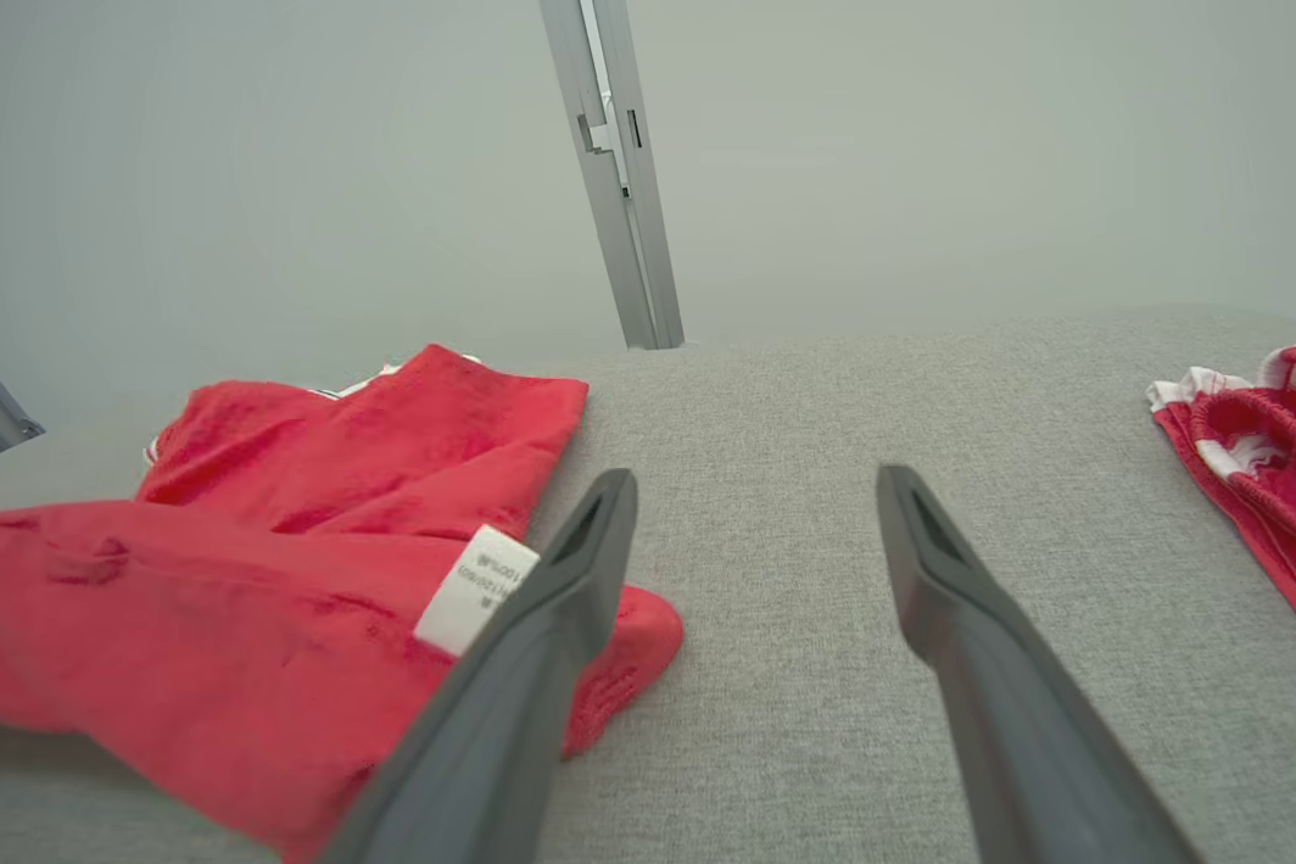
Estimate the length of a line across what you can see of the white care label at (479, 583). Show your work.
Actual size ≈ 3.2 cm
Endpoints: (433, 645), (512, 539)
Size in the image = sqrt((512 - 433)^2 + (645 - 539)^2) = 132 px
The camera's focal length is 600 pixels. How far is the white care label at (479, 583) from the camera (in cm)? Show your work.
Distance from the camera = focal length * actual size / size in the image = 600 * 3.2 / 132 = 14.5 cm
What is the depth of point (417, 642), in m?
0.152
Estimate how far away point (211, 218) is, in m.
0.696
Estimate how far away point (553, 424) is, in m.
0.305
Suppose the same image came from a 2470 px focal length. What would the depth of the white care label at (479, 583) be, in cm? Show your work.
Distance from the camera = focal length * actual size / size in the image = 2470 * 3.2 / 132 = 59.9 cm
